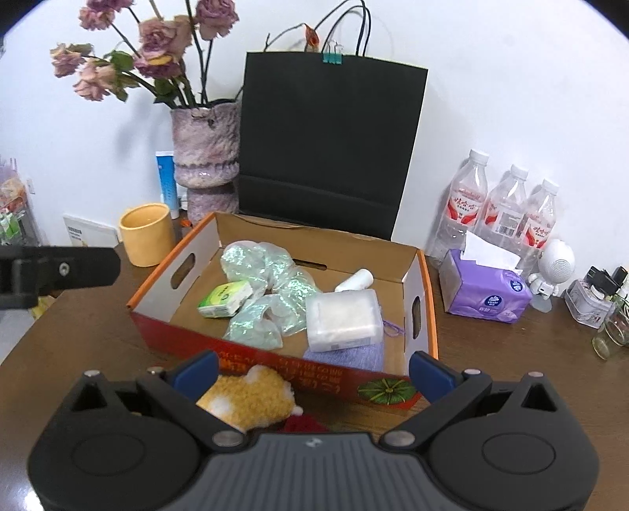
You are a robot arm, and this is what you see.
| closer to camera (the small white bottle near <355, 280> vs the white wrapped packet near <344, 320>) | The white wrapped packet |
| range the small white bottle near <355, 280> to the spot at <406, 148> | 0.20 m |
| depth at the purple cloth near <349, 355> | 0.32 m |
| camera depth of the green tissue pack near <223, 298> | 0.34 m |
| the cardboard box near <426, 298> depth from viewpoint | 0.34 m |
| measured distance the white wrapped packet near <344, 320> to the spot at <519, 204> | 0.36 m |
